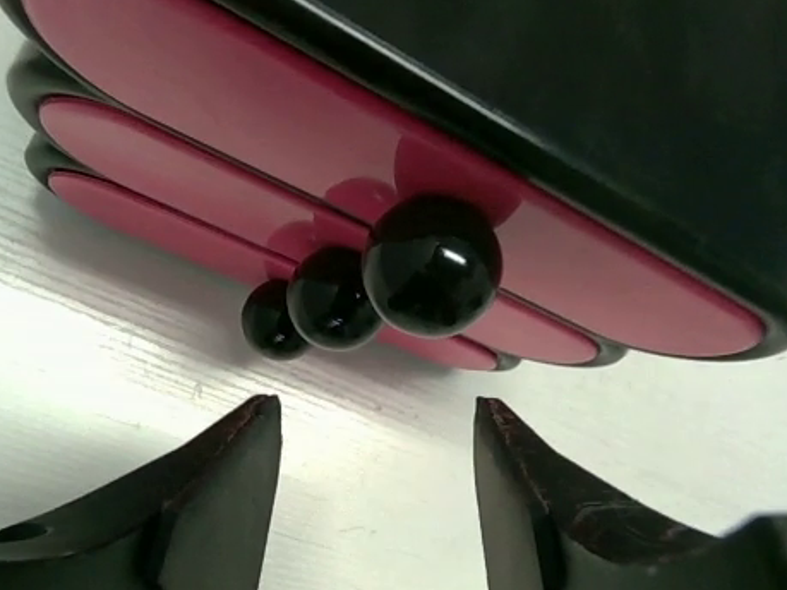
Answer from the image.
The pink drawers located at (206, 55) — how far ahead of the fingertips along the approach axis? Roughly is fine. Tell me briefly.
It's 32 mm.
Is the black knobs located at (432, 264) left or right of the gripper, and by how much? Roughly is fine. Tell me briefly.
Something like 12 mm to the right.
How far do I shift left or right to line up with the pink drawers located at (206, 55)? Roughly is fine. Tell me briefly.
Around 29 mm to the left.
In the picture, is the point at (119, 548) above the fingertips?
No.
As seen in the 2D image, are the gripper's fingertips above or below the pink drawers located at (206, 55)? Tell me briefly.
The gripper's fingertips appear below the pink drawers located at (206, 55) in the 2D image.
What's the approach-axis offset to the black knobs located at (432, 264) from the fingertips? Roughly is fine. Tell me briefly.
Estimated 17 mm.
